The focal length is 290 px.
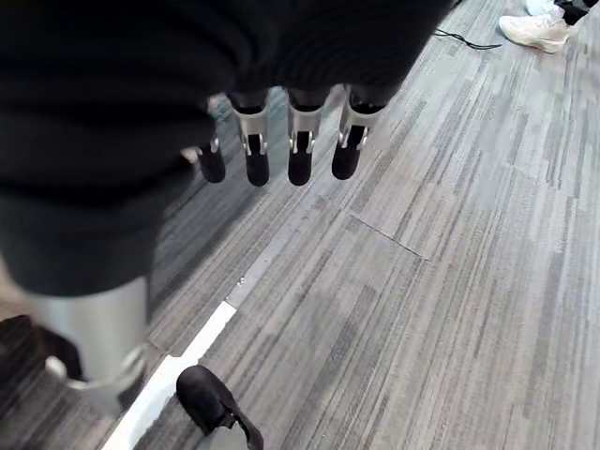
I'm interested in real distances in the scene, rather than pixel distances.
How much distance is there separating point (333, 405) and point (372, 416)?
76 mm

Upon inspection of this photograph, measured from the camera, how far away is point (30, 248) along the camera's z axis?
60 mm

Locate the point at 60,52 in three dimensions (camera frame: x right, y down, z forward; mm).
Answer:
(-36, -29, 45)

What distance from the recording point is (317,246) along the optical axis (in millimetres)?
689

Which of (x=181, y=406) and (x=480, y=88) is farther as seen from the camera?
(x=480, y=88)

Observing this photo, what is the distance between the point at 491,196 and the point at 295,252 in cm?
58.0

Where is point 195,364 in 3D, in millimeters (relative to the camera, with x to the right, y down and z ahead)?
(-186, 233, 559)

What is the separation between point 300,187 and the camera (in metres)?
0.76

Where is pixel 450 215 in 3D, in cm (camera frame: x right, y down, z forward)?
(41.1, -7.0, 77.0)

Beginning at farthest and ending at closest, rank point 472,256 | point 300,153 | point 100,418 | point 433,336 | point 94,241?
point 472,256
point 433,336
point 100,418
point 300,153
point 94,241

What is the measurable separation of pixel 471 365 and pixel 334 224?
1.352ft

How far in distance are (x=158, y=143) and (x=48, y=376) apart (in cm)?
68.2

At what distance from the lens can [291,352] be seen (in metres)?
0.58

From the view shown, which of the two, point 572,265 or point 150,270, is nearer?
point 150,270

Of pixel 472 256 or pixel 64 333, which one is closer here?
pixel 64 333

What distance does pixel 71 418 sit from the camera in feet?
1.67

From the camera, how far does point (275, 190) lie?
0.75 metres

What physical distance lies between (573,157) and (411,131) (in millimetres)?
530

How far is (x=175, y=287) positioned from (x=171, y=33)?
620mm

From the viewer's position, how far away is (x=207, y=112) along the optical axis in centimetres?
7.1

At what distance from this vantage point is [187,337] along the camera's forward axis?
0.58 metres

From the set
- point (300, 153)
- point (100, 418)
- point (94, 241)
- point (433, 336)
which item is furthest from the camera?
point (433, 336)

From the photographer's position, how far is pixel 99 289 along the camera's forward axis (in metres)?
0.07
